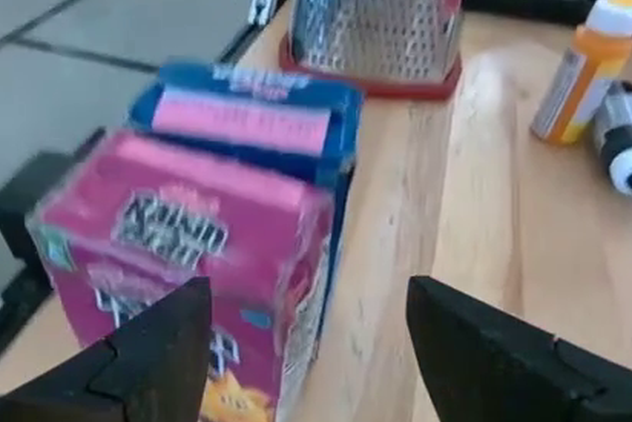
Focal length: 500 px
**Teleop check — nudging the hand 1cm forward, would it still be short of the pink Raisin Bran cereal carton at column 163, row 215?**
Yes

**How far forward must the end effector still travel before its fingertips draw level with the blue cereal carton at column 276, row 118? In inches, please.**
About 2.0in

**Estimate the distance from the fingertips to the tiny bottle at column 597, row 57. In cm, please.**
About 30.5cm

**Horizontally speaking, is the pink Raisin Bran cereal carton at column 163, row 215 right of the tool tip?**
No

